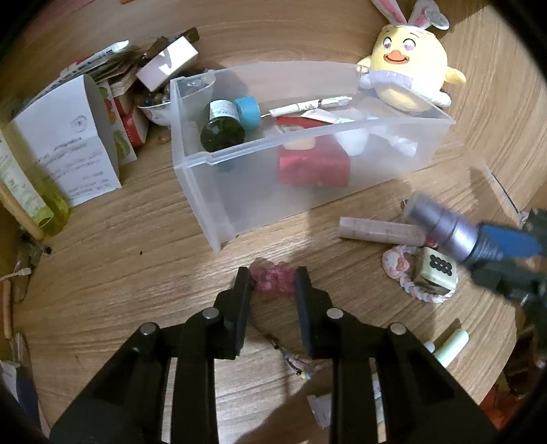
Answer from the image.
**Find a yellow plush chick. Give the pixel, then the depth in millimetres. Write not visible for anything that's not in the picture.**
[410, 72], 212 mm

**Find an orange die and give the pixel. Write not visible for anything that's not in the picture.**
not visible

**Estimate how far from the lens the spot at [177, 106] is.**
115 mm

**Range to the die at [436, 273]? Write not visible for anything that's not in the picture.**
109 mm

